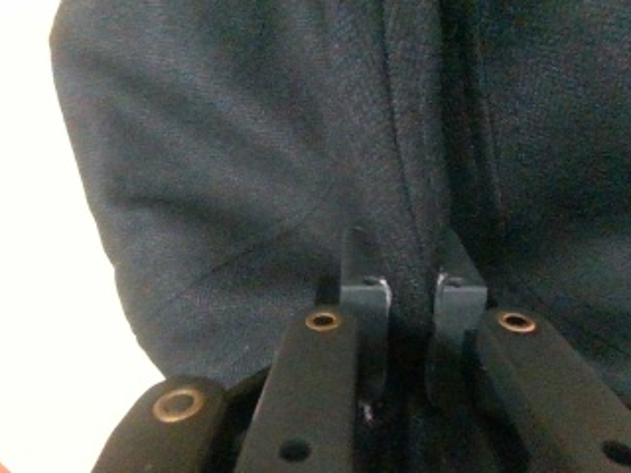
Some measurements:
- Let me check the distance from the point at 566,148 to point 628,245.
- 3.7 cm
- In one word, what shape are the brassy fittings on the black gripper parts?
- Round
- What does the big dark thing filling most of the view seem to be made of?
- Woven or knitted fabric
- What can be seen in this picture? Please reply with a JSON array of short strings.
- ["dark fabric", "black gripper fingers", "pale background surface"]
